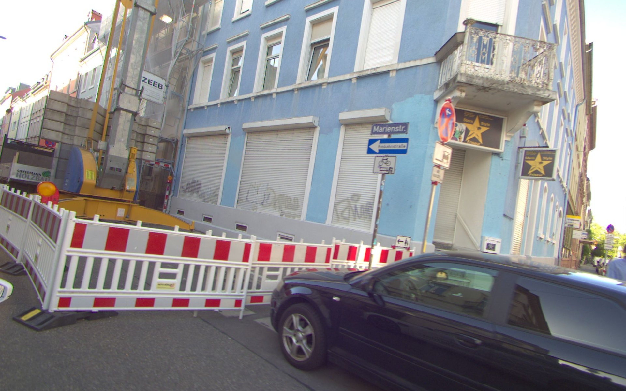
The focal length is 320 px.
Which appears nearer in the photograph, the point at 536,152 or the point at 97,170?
the point at 536,152

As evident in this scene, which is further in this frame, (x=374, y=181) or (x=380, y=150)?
(x=374, y=181)

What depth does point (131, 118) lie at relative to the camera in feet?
30.8

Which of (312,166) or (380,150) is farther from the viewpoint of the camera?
(312,166)

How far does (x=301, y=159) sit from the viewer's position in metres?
9.47

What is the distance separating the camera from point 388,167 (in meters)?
5.52

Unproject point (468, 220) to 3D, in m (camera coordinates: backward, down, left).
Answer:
(-7.76, 0.38, -3.72)

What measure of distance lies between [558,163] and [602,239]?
38.1 feet

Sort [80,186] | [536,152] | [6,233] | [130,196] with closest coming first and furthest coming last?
[6,233] → [536,152] → [80,186] → [130,196]

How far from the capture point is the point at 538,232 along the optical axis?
1181 centimetres

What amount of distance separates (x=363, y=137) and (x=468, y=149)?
2.72 metres

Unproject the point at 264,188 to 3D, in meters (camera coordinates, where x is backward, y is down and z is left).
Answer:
(-10.39, -0.49, 1.62)

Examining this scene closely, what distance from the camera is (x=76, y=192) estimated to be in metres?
9.06

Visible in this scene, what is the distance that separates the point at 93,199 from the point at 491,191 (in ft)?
34.4

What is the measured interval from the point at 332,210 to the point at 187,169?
26.8 ft

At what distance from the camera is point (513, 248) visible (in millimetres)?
8105

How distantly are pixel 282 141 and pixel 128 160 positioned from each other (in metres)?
4.59

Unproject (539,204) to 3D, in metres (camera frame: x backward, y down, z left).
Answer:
(-11.20, 0.00, -7.82)

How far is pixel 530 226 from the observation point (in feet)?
35.9

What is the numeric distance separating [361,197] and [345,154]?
4.10 feet

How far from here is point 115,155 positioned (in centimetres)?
919

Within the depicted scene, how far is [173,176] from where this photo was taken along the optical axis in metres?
16.2

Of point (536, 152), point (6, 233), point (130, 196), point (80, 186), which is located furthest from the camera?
point (130, 196)
